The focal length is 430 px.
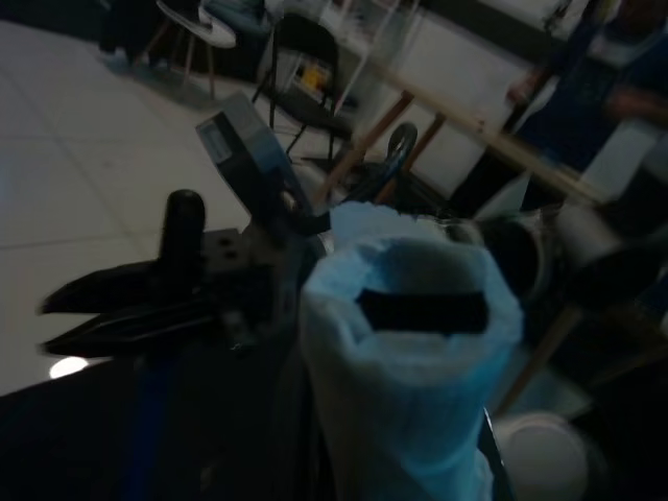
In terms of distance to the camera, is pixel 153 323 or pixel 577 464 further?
pixel 577 464

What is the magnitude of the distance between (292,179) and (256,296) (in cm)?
8.5

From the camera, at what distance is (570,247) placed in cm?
30.8

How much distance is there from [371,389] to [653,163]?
30.1 centimetres

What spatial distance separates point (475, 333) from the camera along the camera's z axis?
0.12 metres

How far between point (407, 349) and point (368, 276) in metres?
0.03

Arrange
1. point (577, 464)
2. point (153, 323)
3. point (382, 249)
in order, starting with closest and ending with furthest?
1. point (382, 249)
2. point (153, 323)
3. point (577, 464)

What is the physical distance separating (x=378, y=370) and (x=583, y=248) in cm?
25.3

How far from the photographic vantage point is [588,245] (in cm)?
30.1

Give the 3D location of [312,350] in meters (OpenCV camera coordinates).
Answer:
(-0.007, 0.030, 0.127)

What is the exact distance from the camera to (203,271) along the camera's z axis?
10.52 inches

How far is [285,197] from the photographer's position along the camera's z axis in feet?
0.93

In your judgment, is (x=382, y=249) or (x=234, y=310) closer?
(x=382, y=249)

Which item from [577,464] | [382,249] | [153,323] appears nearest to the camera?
[382,249]

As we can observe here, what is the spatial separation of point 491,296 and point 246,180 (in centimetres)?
20.5

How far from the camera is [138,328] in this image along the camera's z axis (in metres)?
0.25

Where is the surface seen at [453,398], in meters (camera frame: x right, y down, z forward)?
(0.034, 0.042, 0.119)

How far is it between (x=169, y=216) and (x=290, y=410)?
0.15 m

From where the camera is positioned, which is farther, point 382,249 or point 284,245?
point 284,245

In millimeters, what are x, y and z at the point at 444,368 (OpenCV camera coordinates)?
(31, 33, 118)

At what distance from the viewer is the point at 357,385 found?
12.1 centimetres

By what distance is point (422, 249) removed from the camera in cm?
10.8

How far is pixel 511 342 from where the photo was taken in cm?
12.3
